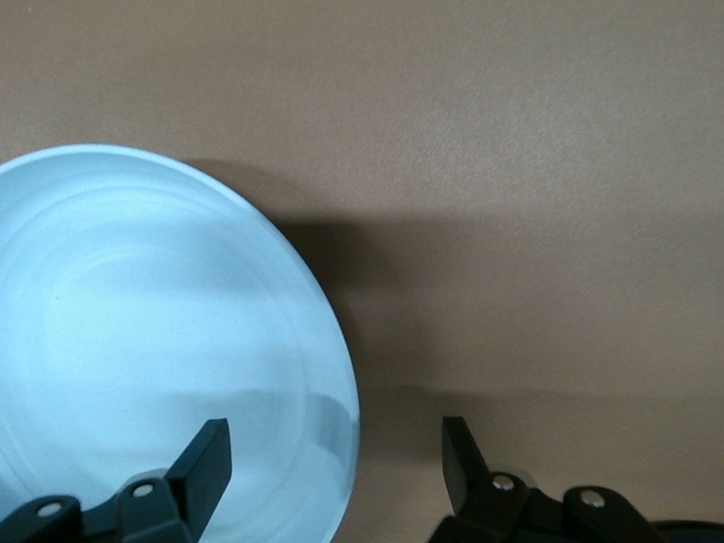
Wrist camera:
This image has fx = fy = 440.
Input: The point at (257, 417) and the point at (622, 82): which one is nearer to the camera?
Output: point at (622, 82)
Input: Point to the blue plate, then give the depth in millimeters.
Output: (147, 351), 195 mm
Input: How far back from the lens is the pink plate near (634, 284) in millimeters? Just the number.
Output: No pink plate in this image.
